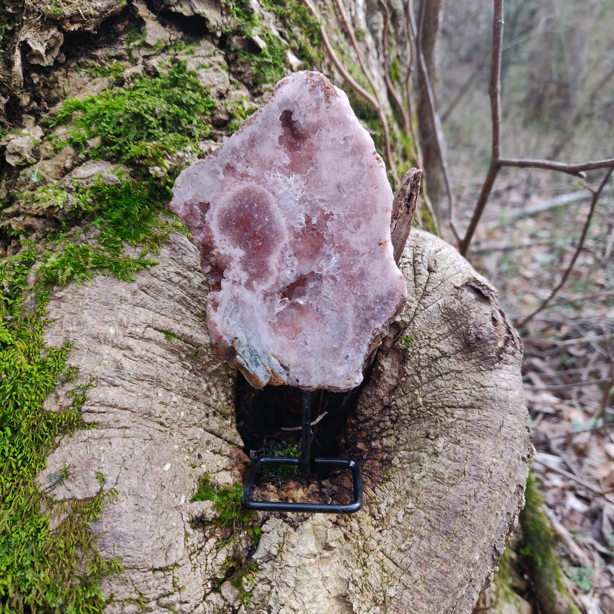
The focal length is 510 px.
Measured along its longest side, the pink crystal is about 13.3 centimetres.
The breadth of the black metal rod is about 0.4 centimetres.
Width-wise, the metal stand comes in at 5.2 centimetres.
The distance between the lens and the black metal rod is 24.1 centimetres.
